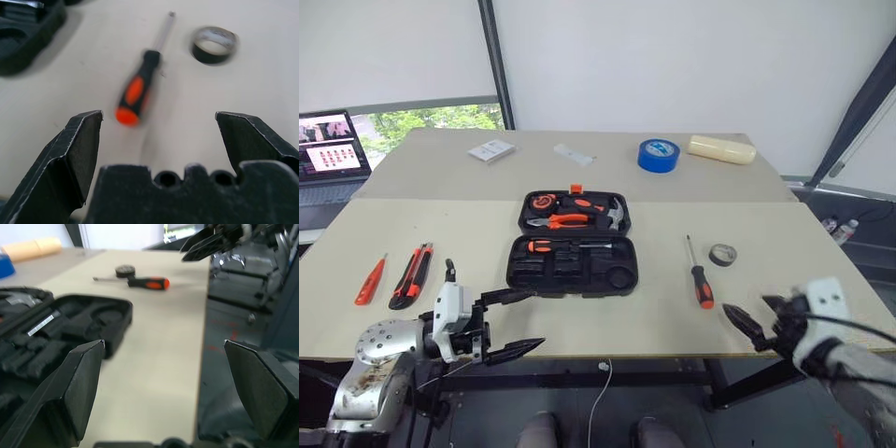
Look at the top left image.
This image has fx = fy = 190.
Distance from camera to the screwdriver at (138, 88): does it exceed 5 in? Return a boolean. true
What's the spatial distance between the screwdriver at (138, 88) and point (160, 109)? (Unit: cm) 3.0 cm
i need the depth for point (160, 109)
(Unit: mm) 182 mm
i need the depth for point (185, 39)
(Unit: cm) 23.4 cm
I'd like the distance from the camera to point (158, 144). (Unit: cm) 16.3 cm
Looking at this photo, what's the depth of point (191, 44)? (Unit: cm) 22.9 cm
